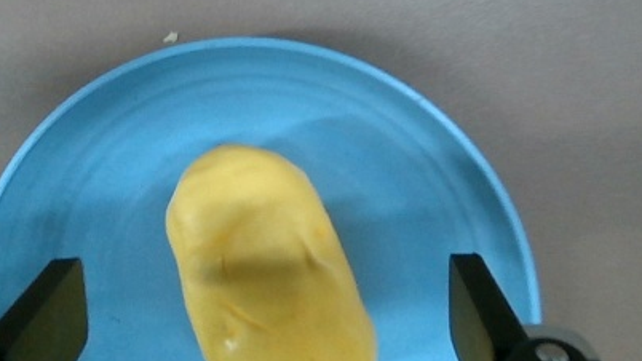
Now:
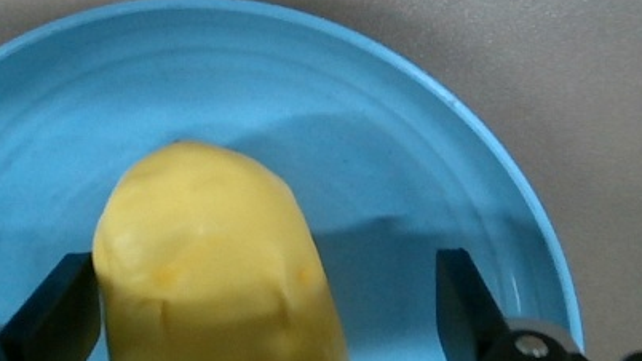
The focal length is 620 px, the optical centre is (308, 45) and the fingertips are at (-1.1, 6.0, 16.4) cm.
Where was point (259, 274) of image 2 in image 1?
[288, 234]
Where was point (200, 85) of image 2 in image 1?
[232, 104]
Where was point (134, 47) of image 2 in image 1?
[179, 79]
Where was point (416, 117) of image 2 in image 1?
[396, 114]
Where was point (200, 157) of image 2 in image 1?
[239, 154]
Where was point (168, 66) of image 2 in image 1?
[206, 91]
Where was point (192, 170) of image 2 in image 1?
[234, 163]
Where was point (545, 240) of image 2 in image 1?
[504, 207]
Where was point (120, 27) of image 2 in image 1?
[167, 66]
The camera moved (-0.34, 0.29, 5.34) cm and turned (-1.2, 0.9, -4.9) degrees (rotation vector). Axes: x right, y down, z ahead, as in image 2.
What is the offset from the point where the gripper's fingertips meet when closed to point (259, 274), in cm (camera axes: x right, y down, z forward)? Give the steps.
Match in image 1: (288, 234)
Lens distortion: small
With the camera's turn undone = (288, 234) rotated by (1.2, -0.9, 4.9) degrees = (263, 217)
Shift in y = 217 - 274 = -57 px
Pixels from centre = 217 - 45 = 172 px
Depth = (focal length * move down - pixels from centre * move ahead) / shift = (620 * 0.29 - 172 * 5.34) / (-57) = (179.8 - 918.48) / (-57) = -738.68 / (-57) = 13.0 cm
Right of the camera = (x - centre x) * depth / focal length = (259 - 308) * 13.0 / 620 = -1.0 cm
Down from the camera = (y - centre y) * depth / focal length = (274 - 45) * 13.0 / 620 = 4.8 cm
Offset = (right, down, depth) - fingertips = (-1.0, 4.8, 13.0) - (-1.1, 6.0, 16.4) = (0.1, -1.2, -3.4) cm
Between the fingers? maybe
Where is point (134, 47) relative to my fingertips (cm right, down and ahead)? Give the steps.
Match in image 1: (179, 79)
Lens distortion: small
With the camera's turn undone = (179, 79) rotated by (1.2, -0.9, 4.9) degrees = (167, 55)
Shift in x = 167 - 134 = 33 px
Pixels from centre = 167 - 308 = -141 px
Depth = (focal length * move right - pixels from centre * move ahead) / shift = (620 * (-0.34) - (-141) * 5.34) / 33 = (-210.8 - (-752.94)) / 33 = 542.14 / 33 = 16.4 cm
Right of the camera = (x - centre x) * depth / focal length = (134 - 308) * 16.4 / 620 = -4.6 cm
Down from the camera = (y - centre y) * depth / focal length = (47 - 45) * 16.4 / 620 = 0.1 cm
Offset = (right, down, depth) - fingertips = (-4.6, 0.1, 16.4) - (-1.1, 6.0, 16.4) = (-3.5, -5.9, 0.0) cm
Between the fingers? no
